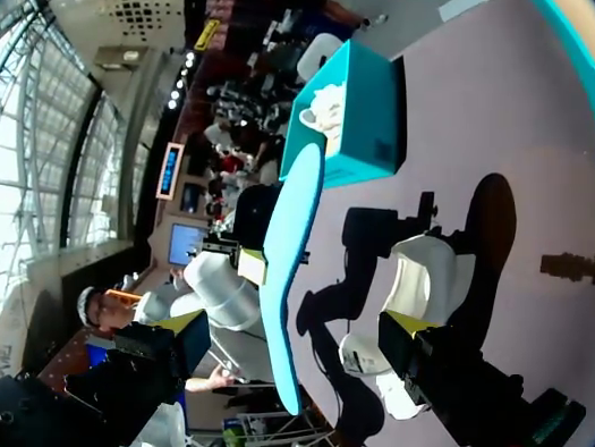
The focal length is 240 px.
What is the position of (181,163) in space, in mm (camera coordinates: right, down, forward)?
(-3286, -1707, 6101)

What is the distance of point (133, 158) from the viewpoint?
513.9cm

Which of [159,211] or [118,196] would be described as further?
[159,211]

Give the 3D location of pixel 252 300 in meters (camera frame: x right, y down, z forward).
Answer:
(-0.092, 0.156, 0.465)

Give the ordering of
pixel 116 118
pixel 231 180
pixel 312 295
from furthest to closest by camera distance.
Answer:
pixel 116 118
pixel 231 180
pixel 312 295

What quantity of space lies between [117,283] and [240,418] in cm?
571.7

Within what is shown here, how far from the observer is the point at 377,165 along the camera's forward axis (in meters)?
0.437

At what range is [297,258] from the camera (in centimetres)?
16.0

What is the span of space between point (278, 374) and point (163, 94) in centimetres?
708.2

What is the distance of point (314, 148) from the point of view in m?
0.184

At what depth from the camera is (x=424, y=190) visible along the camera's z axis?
0.378 meters

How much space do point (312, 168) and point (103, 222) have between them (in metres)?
6.949

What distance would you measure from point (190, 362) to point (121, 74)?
22.472ft

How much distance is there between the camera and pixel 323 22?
208.6 centimetres

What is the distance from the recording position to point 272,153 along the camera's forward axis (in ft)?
9.643

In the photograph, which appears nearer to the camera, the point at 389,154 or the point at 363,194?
the point at 389,154

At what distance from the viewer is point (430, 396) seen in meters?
0.051

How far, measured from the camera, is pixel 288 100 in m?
3.543

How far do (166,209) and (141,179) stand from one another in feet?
3.777

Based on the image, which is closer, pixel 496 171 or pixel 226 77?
pixel 496 171

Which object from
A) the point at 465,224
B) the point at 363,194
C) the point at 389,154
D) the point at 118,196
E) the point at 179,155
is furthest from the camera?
the point at 179,155

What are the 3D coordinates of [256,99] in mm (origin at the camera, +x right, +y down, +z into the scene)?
(-716, -2202, 3789)

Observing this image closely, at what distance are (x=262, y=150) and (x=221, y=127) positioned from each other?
1.052 metres
